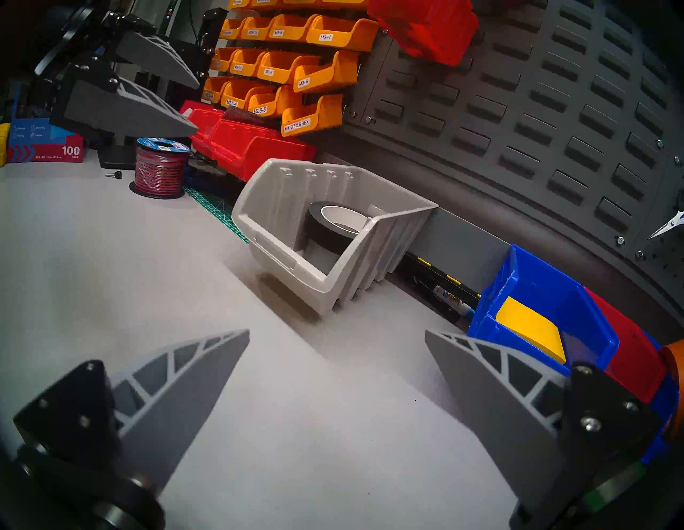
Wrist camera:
**Question:** What's the camera depth reading for the point at (x=263, y=364)?
**Answer:** Roughly 8.9 inches.

**Question:** Let me know the depth of the point at (x=309, y=135).
**Answer:** I'd estimate 20.5 inches.

**Question:** If I'm looking through this camera, how far away is the point at (x=536, y=350)?
**Answer:** The point at (x=536, y=350) sits about 7.0 inches away.

